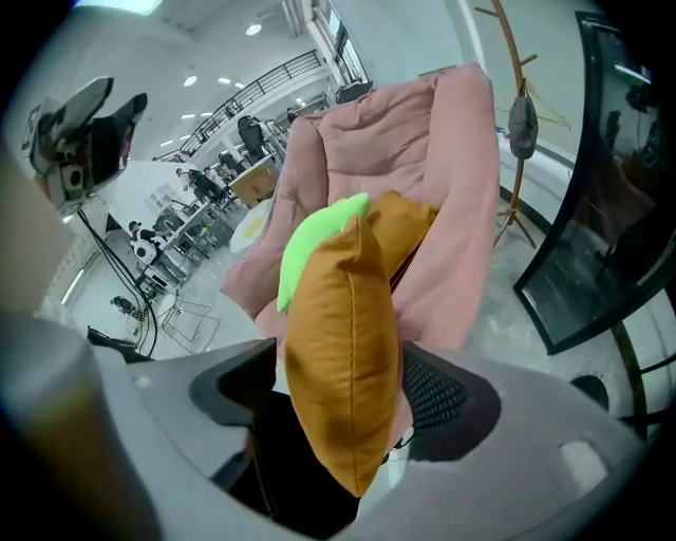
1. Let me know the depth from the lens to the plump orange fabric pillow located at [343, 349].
0.081 meters
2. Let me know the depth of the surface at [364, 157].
0.408 meters
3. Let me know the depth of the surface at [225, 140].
3.149 meters
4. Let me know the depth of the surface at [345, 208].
0.298 meters
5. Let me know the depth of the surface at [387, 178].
0.414 meters
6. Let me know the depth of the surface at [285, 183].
0.516 meters
